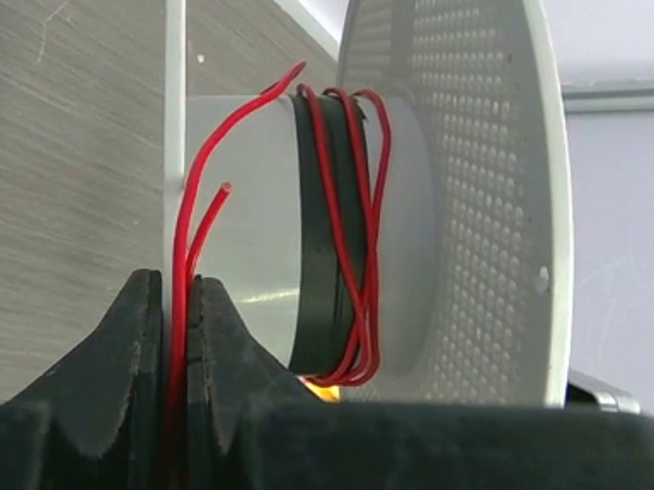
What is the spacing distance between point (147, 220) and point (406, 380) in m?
0.428

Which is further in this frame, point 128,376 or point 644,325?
point 644,325

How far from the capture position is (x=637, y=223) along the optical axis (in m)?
0.867

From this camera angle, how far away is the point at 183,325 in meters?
0.114

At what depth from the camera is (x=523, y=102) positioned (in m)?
0.154

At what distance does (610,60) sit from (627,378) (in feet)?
1.093

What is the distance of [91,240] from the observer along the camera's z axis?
533 millimetres

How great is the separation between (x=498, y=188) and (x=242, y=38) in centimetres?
56.6

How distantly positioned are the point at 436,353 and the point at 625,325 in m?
0.718

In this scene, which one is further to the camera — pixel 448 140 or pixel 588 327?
pixel 588 327

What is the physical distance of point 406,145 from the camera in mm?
203

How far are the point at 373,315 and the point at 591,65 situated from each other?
74.0 cm

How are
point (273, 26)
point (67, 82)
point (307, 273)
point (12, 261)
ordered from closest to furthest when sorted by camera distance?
point (307, 273) → point (12, 261) → point (67, 82) → point (273, 26)

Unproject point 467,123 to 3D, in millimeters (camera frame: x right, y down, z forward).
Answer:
(31, -28, 176)

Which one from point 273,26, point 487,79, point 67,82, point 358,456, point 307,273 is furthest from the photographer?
point 273,26

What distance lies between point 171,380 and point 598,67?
836mm

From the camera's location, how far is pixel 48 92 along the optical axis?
487 millimetres

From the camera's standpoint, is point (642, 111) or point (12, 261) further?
point (642, 111)

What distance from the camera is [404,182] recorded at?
0.200 m

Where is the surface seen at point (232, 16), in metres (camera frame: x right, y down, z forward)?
(-0.088, -0.213, 0.670)

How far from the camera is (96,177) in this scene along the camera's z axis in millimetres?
533

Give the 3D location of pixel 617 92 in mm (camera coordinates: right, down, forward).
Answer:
(318, -172, 888)

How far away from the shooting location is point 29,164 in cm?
47.8
